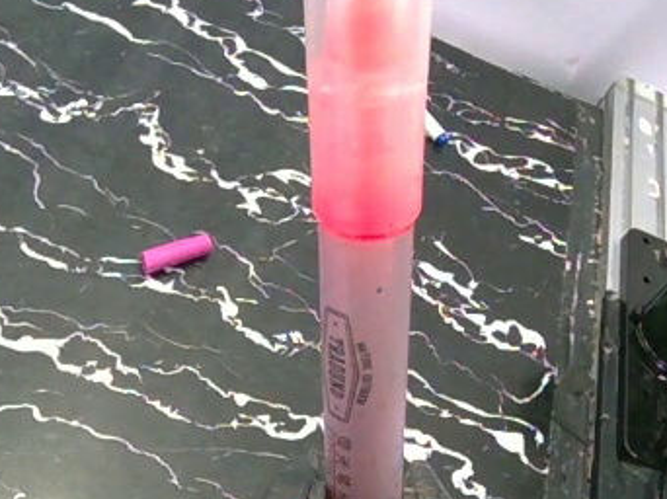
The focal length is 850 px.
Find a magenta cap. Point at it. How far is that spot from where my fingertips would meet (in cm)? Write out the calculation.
Where the fingertips would meet: at (363, 469), depth ≈ 14.9 cm
Magenta cap: at (176, 250), depth ≈ 45.7 cm
Ahead = object depth − fingertip depth = 45.7 − 14.9 = 30.8 cm
Right of the fingertips ≈ -10.6 cm
Down from the fingertips ≈ -8.2 cm
Total distance = √(ahead² + right² + down²) = √(30.8² + (-10.6)² + (-8.2)²) = 33.6 cm
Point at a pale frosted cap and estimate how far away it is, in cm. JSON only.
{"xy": [363, 71], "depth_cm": 8.0}
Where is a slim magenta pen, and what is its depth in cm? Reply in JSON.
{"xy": [363, 363], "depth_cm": 10.4}
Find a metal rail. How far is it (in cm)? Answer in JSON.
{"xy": [619, 186], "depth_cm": 65.1}
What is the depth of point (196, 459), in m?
0.408
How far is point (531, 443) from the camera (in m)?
0.486
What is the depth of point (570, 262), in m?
0.586
